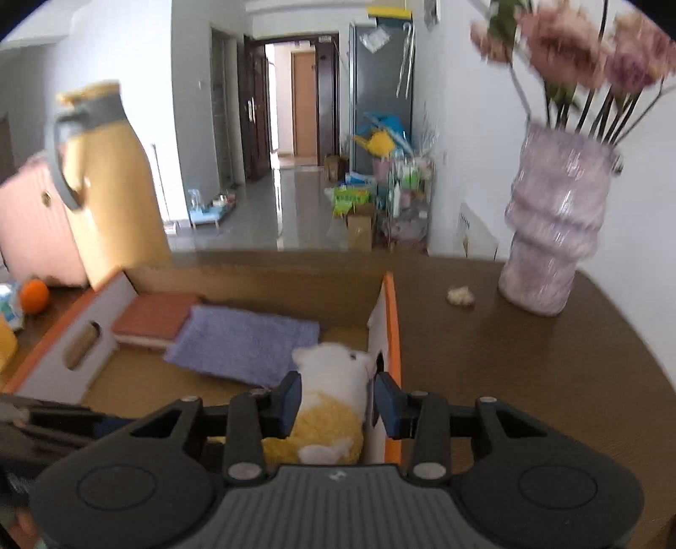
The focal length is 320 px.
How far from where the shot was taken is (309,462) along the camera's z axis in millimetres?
159

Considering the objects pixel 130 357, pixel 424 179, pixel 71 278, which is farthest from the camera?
pixel 424 179

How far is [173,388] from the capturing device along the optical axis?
0.262 metres

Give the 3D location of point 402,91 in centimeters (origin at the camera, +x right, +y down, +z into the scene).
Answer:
(56.6, -185.7, 225.4)

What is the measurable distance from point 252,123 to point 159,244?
3.989 m

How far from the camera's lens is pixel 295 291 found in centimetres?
32.3

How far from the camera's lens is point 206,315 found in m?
0.279

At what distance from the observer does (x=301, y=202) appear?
10.344ft

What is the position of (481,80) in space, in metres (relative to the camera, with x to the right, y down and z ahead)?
(0.573, -0.896, 0.925)

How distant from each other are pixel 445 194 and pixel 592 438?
1.574 m

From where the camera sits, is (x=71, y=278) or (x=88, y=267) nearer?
(x=88, y=267)

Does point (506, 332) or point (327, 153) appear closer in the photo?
point (506, 332)

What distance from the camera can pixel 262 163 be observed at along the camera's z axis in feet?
13.174

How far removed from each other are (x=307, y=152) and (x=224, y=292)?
471.3cm

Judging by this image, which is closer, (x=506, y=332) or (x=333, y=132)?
(x=506, y=332)

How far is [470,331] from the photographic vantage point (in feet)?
1.106

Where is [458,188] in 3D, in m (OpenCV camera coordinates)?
(0.568, -0.542, 1.339)

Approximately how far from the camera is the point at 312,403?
19.3 centimetres

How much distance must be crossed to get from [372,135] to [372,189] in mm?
471

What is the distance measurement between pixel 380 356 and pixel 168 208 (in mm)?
2900

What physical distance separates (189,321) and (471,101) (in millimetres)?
1392

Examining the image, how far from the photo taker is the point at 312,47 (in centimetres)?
344.7

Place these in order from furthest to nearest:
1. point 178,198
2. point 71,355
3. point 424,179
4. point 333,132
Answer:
point 333,132
point 178,198
point 424,179
point 71,355
